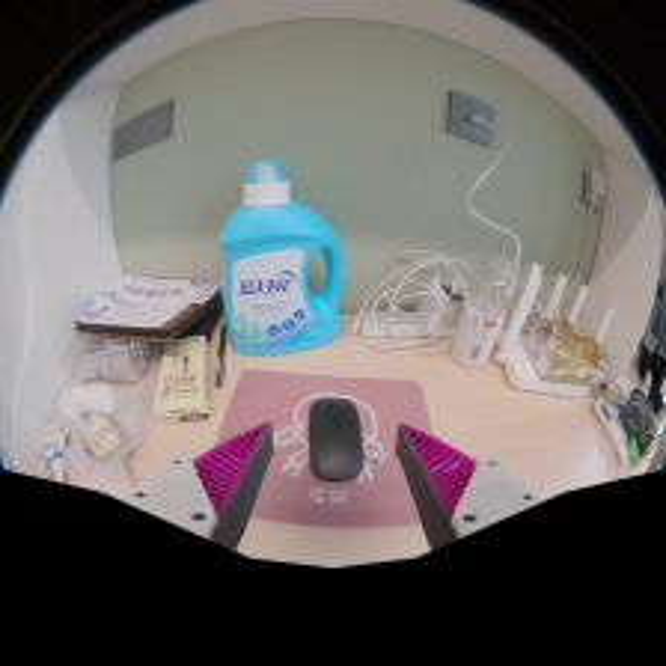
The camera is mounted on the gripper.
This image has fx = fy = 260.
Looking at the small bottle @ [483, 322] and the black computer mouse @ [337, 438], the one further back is the small bottle.
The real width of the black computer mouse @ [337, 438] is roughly 6 cm.
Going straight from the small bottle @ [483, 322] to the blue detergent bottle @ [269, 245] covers 31 cm.
